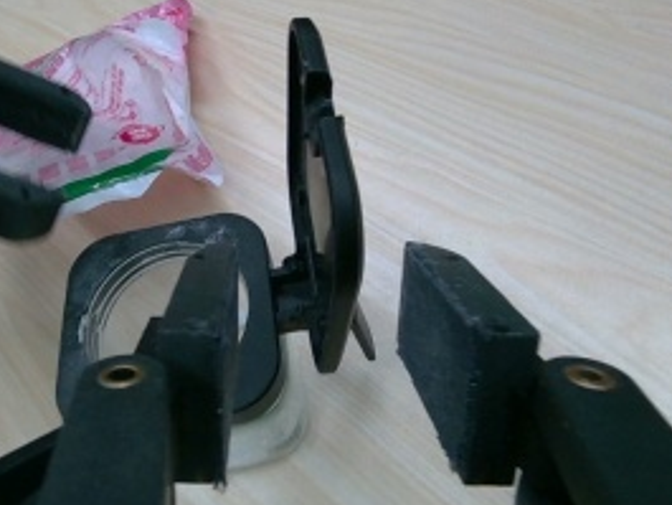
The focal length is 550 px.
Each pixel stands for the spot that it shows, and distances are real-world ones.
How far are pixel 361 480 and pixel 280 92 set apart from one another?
9.00 inches

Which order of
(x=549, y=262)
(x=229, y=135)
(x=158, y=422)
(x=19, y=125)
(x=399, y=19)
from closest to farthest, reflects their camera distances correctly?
(x=158, y=422), (x=19, y=125), (x=549, y=262), (x=229, y=135), (x=399, y=19)

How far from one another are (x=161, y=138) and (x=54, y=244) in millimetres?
104

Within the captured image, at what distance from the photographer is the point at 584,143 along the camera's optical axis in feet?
0.996

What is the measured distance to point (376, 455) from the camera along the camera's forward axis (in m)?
0.229

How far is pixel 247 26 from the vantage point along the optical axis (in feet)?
1.238

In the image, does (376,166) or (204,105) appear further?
(204,105)

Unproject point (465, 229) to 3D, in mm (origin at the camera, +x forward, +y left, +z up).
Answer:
(281, -63, 11)

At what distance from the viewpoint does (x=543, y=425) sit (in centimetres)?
7.2

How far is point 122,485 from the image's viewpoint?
0.051 meters

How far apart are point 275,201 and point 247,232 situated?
0.362 ft

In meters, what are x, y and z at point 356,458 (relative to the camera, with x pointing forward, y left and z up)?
(0.229, -0.008, -0.085)

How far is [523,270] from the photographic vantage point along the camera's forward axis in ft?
0.879

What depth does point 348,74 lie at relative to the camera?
1.131 ft

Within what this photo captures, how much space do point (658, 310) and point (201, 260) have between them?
22.8cm

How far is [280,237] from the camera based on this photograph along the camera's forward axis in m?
0.287

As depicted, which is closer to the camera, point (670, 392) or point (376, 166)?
point (670, 392)

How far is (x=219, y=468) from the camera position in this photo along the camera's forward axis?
77 mm

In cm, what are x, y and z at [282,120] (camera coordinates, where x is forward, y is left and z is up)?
(32.9, 3.3, 7.9)

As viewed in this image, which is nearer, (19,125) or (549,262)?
(19,125)

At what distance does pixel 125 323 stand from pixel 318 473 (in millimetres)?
101

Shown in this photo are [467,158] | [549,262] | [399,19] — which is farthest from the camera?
[399,19]
